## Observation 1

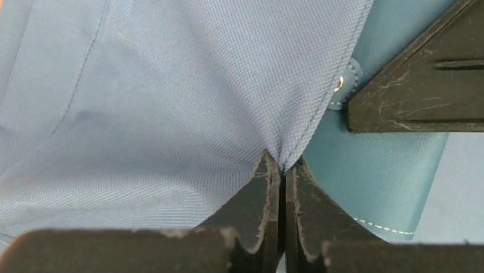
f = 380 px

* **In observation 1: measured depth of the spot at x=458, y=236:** 0.268 metres
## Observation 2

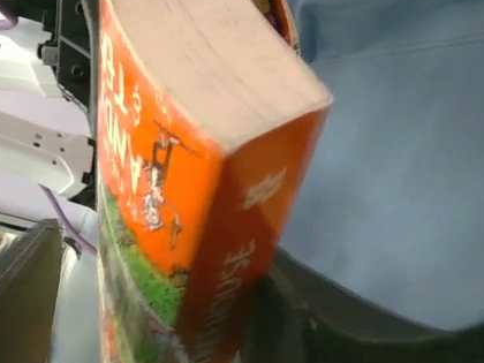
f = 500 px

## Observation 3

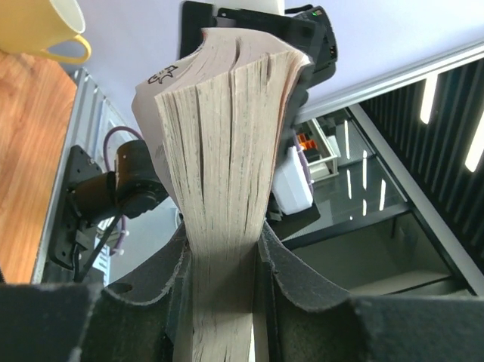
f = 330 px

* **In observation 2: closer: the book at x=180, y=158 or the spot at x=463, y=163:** The book at x=180, y=158
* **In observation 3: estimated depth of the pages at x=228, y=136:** 0.085 metres
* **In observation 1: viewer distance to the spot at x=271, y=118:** 0.142 metres
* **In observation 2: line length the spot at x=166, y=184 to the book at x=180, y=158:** 0.007 metres
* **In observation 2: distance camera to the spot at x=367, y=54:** 0.356 metres
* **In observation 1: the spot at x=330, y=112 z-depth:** 0.147 metres
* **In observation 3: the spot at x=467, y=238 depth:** 3.690 metres
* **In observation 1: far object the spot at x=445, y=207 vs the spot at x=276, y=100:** The spot at x=445, y=207
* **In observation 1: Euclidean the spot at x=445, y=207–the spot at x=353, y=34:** 0.191 metres
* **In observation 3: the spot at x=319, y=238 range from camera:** 4.378 metres
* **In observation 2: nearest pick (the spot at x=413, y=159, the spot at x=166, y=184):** The spot at x=166, y=184
